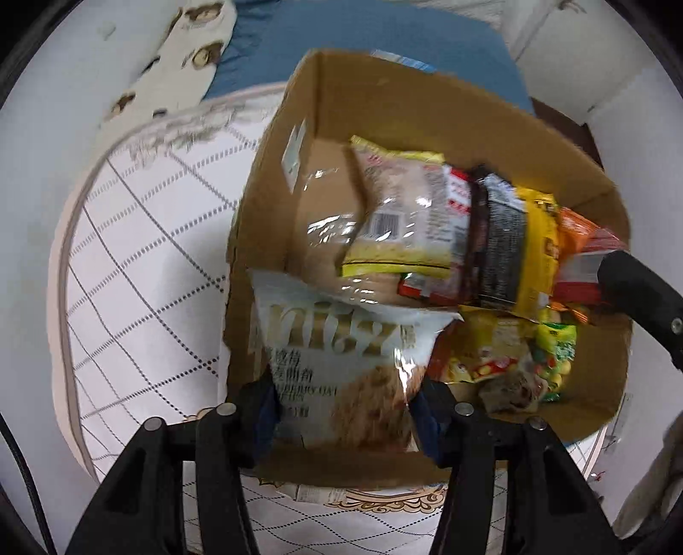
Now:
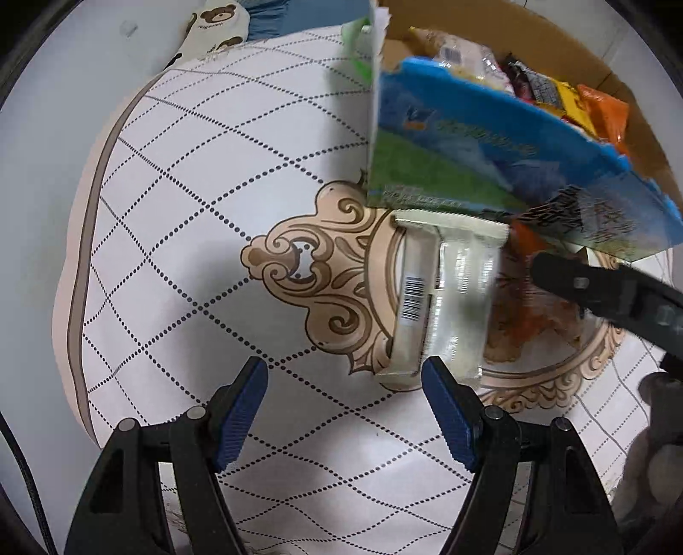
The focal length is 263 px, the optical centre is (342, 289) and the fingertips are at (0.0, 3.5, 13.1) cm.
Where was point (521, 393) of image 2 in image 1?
[385, 505]
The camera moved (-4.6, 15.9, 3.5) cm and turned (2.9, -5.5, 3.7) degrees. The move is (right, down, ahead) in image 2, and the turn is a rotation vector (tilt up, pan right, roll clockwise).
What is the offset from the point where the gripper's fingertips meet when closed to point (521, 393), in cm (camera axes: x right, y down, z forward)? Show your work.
Match in image 1: (385, 505)
Lens distortion: too large to triangulate
Depth by eye ≈ 15.8 cm
Right of the camera ≈ 14.0 cm
Down from the camera ≈ 8.2 cm
From the fingertips = (right, down, depth) − fingertips = (14.0, 8.2, 15.8) − (0.0, 3.5, 13.1) = (14.0, 4.7, 2.7) cm
Between the fingers? no
